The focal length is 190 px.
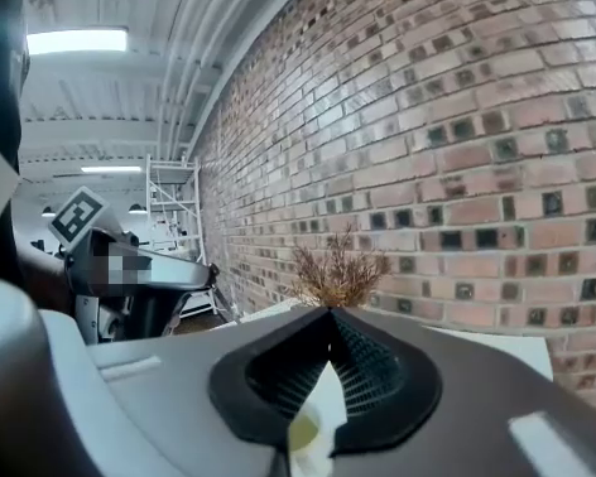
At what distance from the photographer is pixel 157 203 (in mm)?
1989

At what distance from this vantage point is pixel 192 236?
7.579 feet

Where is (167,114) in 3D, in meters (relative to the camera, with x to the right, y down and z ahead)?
(-1.773, -1.540, 1.998)

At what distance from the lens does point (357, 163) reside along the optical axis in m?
0.504

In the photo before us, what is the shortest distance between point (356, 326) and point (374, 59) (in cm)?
66.1

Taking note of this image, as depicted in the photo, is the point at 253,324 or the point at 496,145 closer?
the point at 253,324

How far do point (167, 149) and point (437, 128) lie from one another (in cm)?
412.7

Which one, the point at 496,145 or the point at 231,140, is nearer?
the point at 496,145

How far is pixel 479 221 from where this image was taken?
0.938ft

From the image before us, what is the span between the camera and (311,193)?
0.685 m

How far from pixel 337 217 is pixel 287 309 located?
14.86 inches

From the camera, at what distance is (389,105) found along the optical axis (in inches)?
15.37

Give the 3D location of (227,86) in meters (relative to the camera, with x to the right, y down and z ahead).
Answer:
(-0.662, -1.288, 1.346)

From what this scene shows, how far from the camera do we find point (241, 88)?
1114 mm

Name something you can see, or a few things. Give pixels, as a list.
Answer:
- cup (294, 434)

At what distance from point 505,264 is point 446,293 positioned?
151 millimetres

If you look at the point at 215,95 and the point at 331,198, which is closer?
the point at 331,198

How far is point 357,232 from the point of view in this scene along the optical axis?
0.547 metres
